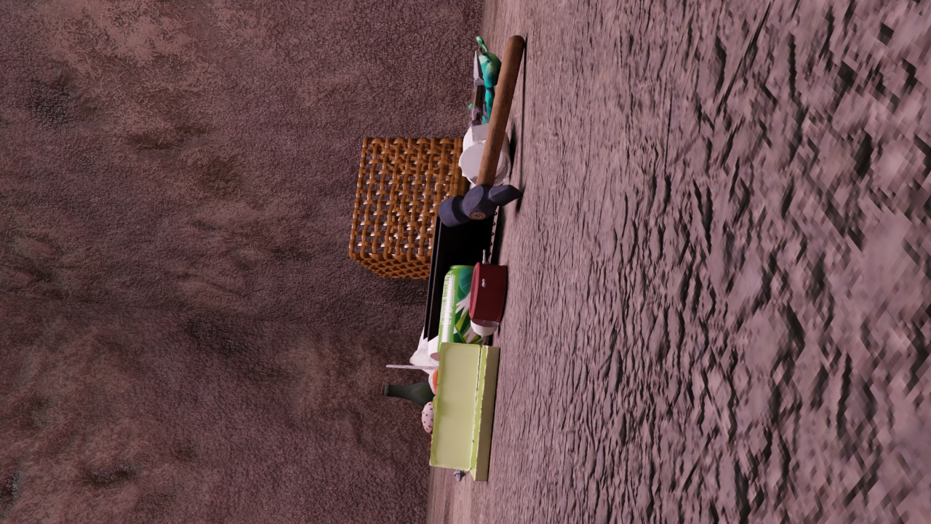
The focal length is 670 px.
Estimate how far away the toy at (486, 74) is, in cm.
142.1
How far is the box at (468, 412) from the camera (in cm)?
97.0
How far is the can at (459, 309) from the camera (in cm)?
108.3
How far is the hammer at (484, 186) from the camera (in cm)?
96.1
